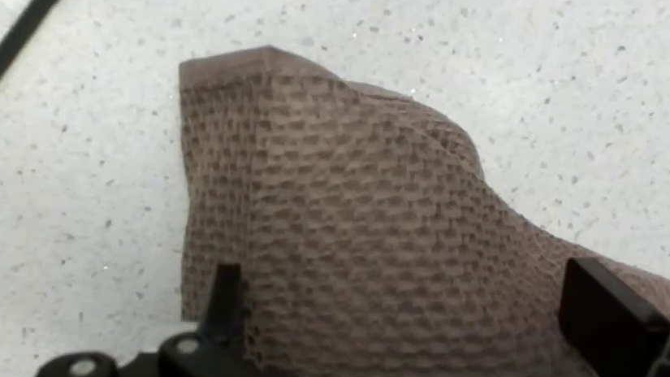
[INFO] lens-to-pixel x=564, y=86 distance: 0.222 m
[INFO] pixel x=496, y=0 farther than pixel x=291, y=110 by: 0.056 m
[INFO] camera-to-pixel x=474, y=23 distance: 0.215 m
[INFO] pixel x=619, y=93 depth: 0.225 m
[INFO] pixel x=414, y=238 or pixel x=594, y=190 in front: pixel x=414, y=238
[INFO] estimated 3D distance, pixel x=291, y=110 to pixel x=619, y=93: 0.132 m
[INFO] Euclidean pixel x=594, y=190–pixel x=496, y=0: 0.079 m
